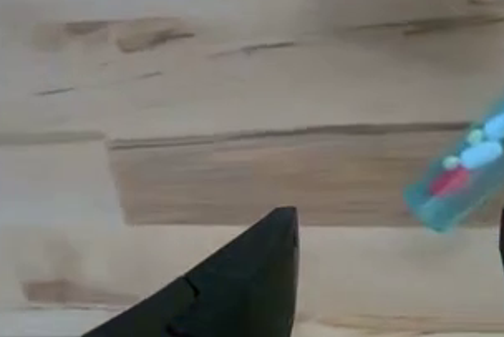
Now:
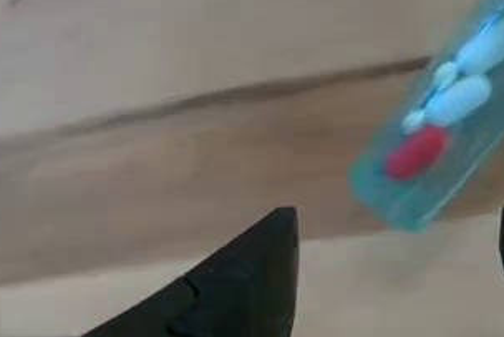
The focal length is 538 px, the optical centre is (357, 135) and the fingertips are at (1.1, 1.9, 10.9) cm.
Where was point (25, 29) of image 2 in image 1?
[220, 73]
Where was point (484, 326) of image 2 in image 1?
[487, 300]
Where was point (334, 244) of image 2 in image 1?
[385, 232]
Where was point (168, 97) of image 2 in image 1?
[298, 124]
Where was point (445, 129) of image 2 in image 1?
[470, 170]
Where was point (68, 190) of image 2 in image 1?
[226, 171]
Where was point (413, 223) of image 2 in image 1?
[442, 226]
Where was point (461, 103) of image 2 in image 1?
[483, 156]
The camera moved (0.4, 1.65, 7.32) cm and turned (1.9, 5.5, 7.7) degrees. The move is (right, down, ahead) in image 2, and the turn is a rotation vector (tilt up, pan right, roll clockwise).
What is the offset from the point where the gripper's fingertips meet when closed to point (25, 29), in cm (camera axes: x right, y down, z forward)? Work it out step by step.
In image 1: (220, 73)
Lens distortion: small
Without the rotation = (220, 73) rotated by (-1.9, -5.5, -7.7) degrees = (158, 112)
Disparity in x = 158 - 25 = 133 px
Pixels from centre = 158 - 357 = -199 px
Depth = (focal length * move right - pixels from centre * move ahead) / disparity = (538 * 0.4 - (-199) * 7.32) / 133 = (215.2 - (-1456.68)) / 133 = 1671.88 / 133 = 12.6 cm
Right of the camera = (x - centre x) * depth / focal length = (25 - 357) * 12.6 / 538 = -7.8 cm
Down from the camera = (y - centre y) * depth / focal length = (29 - 135) * 12.6 / 538 = -2.5 cm
Offset = (right, down, depth) - fingertips = (-7.8, -2.5, 12.6) - (1.1, 1.9, 10.9) = (-8.9, -4.4, 1.7) cm
If I closed now, would that point be between the fingertips? no
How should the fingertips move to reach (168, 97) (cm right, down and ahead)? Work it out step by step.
In image 1: (298, 124)
Lens distortion: small
Without the rotation = (298, 124) rotated by (-1.9, -5.5, -7.7) degrees = (245, 153)
Disparity in x = 245 - 168 = 77 px
Pixels from centre = 245 - 357 = -112 px
Depth = (focal length * move right - pixels from centre * move ahead) / disparity = (538 * 0.4 - (-112) * 7.32) / 77 = (215.2 - (-819.84)) / 77 = 1035.04 / 77 = 13.4 cm
Right of the camera = (x - centre x) * depth / focal length = (168 - 357) * 13.4 / 538 = -4.7 cm
Down from the camera = (y - centre y) * depth / focal length = (97 - 135) * 13.4 / 538 = -0.9 cm
Offset = (right, down, depth) - fingertips = (-4.7, -0.9, 13.4) - (1.1, 1.9, 10.9) = (-5.8, -2.8, 2.5) cm
If I closed now, would that point be between the fingertips? no
